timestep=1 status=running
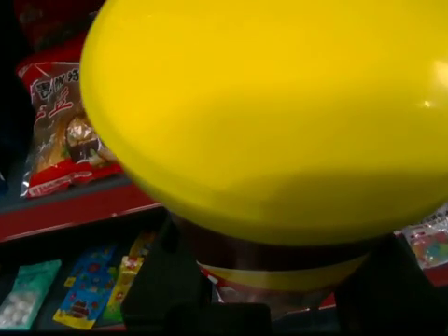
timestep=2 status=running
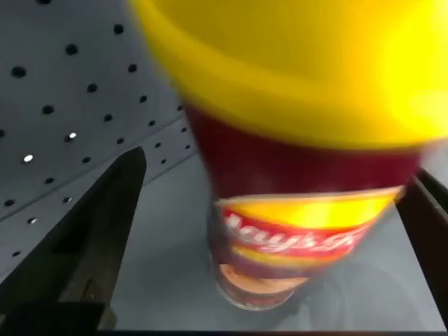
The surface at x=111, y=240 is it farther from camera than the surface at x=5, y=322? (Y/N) Y
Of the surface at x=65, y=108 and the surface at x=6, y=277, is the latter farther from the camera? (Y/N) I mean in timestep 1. Y
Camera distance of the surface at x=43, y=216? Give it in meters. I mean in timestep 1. The camera is 0.462 m from the surface at x=43, y=216.
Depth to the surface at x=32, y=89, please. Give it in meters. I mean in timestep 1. Approximately 0.527 m.
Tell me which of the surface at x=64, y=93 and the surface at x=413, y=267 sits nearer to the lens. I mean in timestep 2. The surface at x=64, y=93.
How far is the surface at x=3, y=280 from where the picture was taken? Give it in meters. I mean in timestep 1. 0.930 m or so.
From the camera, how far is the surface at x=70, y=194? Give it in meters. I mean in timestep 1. The camera is 0.450 m from the surface at x=70, y=194.
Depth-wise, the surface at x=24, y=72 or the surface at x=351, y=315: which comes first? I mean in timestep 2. It's the surface at x=24, y=72.
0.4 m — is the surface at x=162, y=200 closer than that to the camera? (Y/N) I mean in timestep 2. Y
